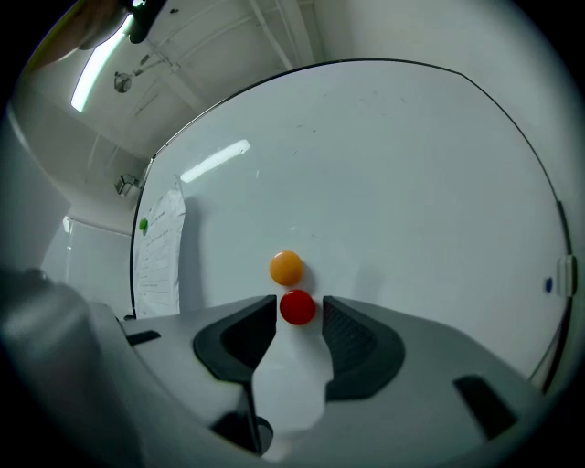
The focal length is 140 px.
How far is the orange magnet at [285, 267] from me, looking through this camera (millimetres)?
I'd say 108 millimetres.

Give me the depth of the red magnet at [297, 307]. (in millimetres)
Approximately 102 millimetres.

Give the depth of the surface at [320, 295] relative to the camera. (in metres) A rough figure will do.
The camera is 0.11 metres from the surface at [320, 295].

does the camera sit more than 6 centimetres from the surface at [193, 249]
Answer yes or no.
yes

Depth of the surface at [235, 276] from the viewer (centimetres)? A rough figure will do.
Roughly 13 centimetres.

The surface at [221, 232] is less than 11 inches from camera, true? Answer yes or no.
yes

